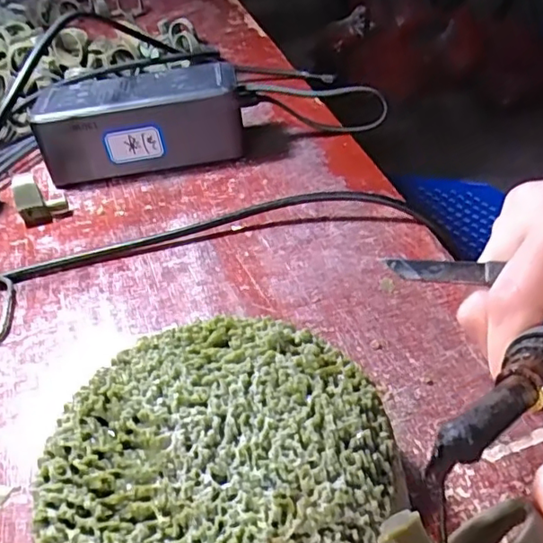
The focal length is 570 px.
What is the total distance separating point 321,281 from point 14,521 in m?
0.160

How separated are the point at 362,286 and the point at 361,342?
0.036 m

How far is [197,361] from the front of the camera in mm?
181

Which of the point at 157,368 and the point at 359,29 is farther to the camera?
the point at 359,29

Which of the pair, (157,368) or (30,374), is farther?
(30,374)

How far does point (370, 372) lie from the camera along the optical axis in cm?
22.9

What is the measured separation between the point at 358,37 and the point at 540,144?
96.8 cm

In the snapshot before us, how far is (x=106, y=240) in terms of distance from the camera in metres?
0.323

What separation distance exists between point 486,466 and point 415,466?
2.3 cm

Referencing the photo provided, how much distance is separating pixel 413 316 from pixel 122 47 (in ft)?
1.262

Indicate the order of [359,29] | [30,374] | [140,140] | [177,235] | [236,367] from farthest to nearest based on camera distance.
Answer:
[359,29]
[140,140]
[177,235]
[30,374]
[236,367]

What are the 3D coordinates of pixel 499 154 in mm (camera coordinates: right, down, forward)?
(693, -355, 1747)

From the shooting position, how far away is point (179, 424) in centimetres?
16.2

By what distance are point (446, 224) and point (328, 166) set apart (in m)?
0.487

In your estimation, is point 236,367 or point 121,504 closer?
point 121,504

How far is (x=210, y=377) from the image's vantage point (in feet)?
0.577

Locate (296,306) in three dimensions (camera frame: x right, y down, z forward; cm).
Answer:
(1.2, 1.6, 26.3)

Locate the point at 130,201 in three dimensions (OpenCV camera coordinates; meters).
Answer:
(-0.087, -0.043, 0.353)

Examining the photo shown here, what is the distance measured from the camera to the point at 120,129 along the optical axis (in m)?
0.353

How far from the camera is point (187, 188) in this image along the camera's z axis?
35.8 centimetres

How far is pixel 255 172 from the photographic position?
36.4 centimetres

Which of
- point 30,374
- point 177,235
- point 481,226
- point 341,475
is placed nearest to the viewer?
point 341,475

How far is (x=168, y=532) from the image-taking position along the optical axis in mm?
143
